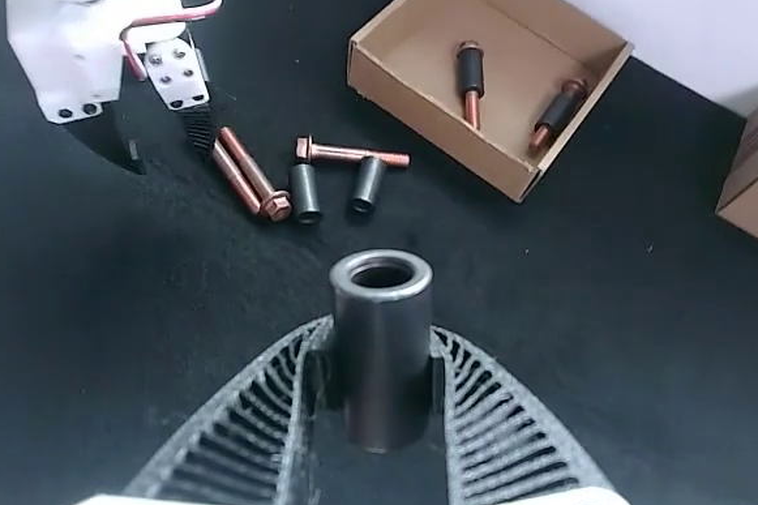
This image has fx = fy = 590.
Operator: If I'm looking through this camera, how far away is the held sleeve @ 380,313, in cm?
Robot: Around 11.2 cm.
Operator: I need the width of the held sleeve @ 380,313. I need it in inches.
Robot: Around 0.8 in.
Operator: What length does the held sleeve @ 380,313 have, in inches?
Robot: Around 1.7 in.
